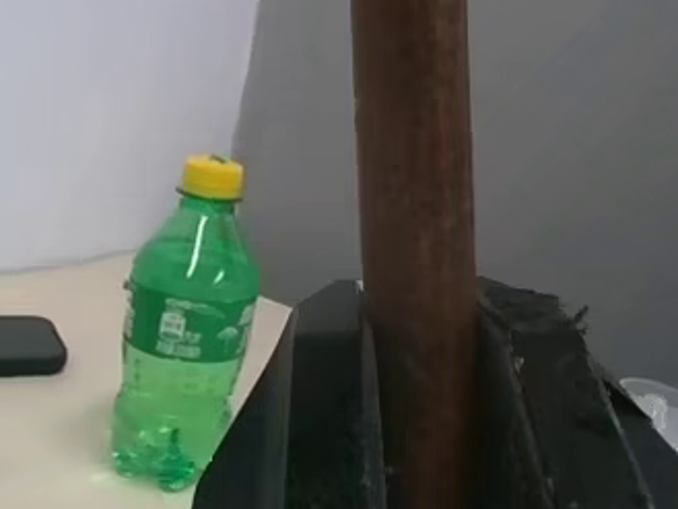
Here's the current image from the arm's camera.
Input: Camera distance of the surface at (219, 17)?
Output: Approximately 81.1 cm.
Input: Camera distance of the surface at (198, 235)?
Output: Approximately 40.2 cm.
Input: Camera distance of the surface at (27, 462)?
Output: Approximately 39.8 cm.
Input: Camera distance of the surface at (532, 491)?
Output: Approximately 6.4 cm.
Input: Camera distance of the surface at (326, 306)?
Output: Approximately 8.6 cm.
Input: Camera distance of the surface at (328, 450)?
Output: Approximately 6.4 cm.
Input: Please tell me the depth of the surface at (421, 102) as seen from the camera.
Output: I'd say 8.2 cm.
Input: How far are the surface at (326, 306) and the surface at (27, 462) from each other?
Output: My estimate is 36.0 cm.
